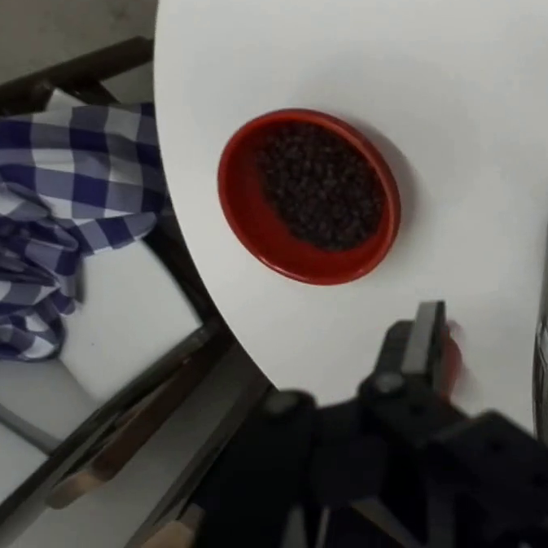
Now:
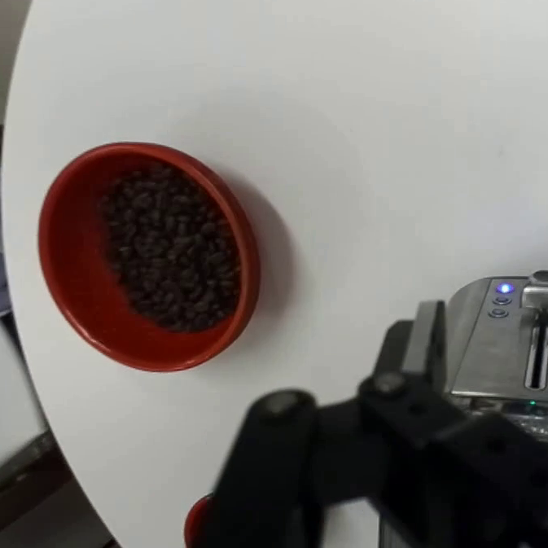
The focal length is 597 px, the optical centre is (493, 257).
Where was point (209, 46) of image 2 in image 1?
[325, 8]
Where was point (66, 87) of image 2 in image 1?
[204, 54]
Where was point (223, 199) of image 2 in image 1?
[368, 151]
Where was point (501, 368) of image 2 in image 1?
out of view
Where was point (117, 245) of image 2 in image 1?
[275, 188]
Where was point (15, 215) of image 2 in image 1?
[177, 165]
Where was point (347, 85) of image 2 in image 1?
[450, 34]
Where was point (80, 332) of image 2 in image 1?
[262, 260]
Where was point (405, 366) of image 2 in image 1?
on the gripper
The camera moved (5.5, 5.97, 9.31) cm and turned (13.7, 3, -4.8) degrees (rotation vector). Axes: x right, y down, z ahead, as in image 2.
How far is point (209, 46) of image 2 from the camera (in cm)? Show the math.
In image 1: (325, 8)
Lens distortion: small
Without the rotation = (325, 8) rotated by (-13.7, -3, 4.8) degrees = (318, 147)
Shift in x = 318 − 209 = 109 px
Pixels from centre = 318 − 493 = -175 px
Depth = (focal length × move right − pixels from centre × move ahead) / shift = (597 × 5.5 − (-175) × 9.31) / 109 = (3283.5 − (-1629.25)) / 109 = 4912.75 / 109 = 45.1 cm
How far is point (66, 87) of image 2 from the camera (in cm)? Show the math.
In image 1: (204, 54)
Lens distortion: small
Without the rotation = (204, 54) rotated by (-13.7, -3, 4.8) degrees = (193, 177)
Shift in x = 193 − 66 = 127 px
Pixels from centre = 193 − 493 = -300 px
Depth = (focal length × move right − pixels from centre × move ahead) / shift = (597 × 5.5 − (-300) × 9.31) / 127 = (3283.5 − (-2793)) / 127 = 6076.5 / 127 = 47.8 cm
